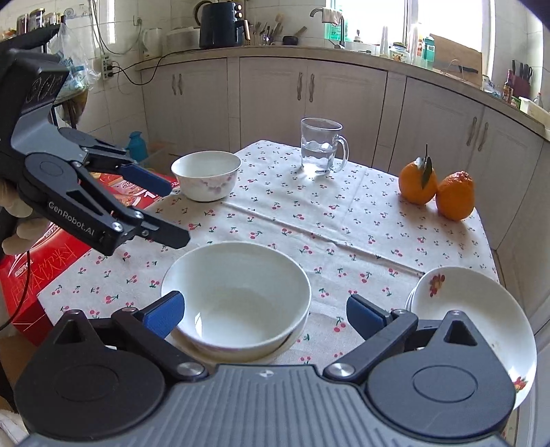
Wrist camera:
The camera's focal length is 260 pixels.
Between the small white plate seen at (446,289) and the red carton seen at (56,250), the one more in the foreground is the small white plate.
Width-wise, the bowl seen at (203,166) comes in at 3.5 inches.
